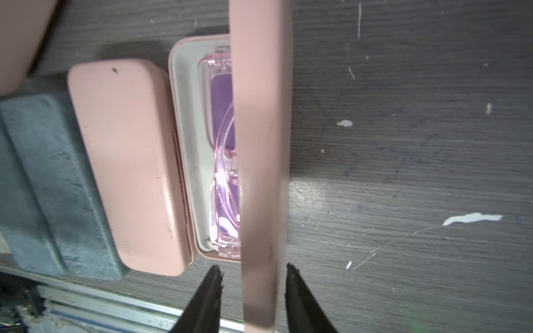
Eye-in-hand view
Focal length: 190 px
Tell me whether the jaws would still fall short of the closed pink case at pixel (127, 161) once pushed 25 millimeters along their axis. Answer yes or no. Yes.
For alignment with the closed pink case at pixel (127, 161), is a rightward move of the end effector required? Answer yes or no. No.
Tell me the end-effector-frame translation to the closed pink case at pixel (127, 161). 95 millimeters to the left, 31 millimeters up, 58 millimeters forward.
